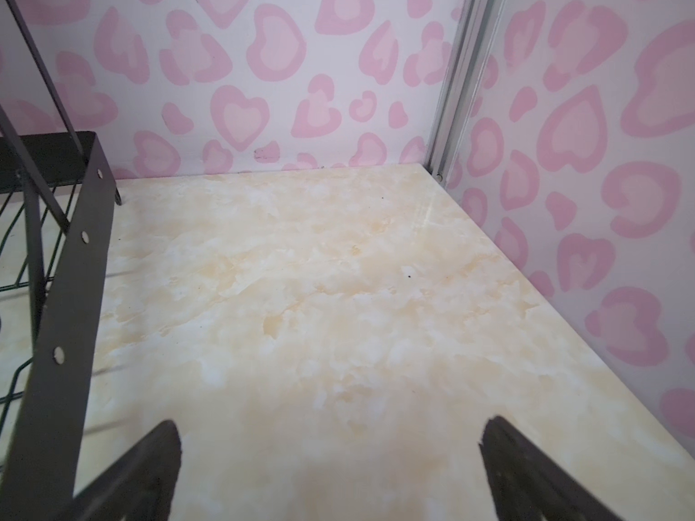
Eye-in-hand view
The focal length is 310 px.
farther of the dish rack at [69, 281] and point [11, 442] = the dish rack at [69, 281]
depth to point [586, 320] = 31.8 cm
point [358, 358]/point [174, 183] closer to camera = point [358, 358]
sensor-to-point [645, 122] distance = 26.2 cm
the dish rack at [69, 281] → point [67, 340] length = 3.4 cm
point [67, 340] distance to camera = 14.8 cm
